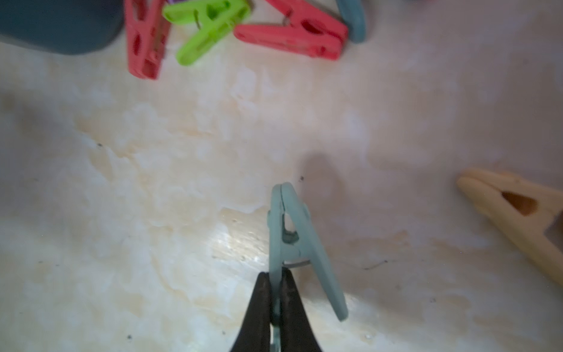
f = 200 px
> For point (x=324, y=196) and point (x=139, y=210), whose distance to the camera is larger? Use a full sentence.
Between point (x=324, y=196) and point (x=139, y=210), the one lying at greater depth is point (x=139, y=210).
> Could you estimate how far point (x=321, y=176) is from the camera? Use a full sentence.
Looking through the camera, point (x=321, y=176) is about 4.3 in away.
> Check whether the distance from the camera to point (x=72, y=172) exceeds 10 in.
Nope
